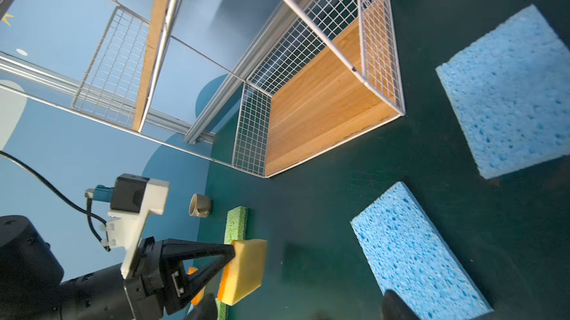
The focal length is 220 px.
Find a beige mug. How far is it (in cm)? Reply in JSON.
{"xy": [199, 203], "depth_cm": 68.9}
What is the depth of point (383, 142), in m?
0.28
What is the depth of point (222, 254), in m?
0.28
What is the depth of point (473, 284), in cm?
17.3
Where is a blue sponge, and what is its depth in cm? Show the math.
Location: (530, 104)
Opposite edges: (497, 27), (553, 158)
Span in pixels = sqrt((553 - 497)^2 + (158 - 27)^2) = 142 px
Actual span ≈ 11.9 cm
Depth = focal length * actual span / span in pixels = 220 * 11.9 / 142 = 18.4 cm
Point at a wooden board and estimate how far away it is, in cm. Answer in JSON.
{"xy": [324, 106], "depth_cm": 36.4}
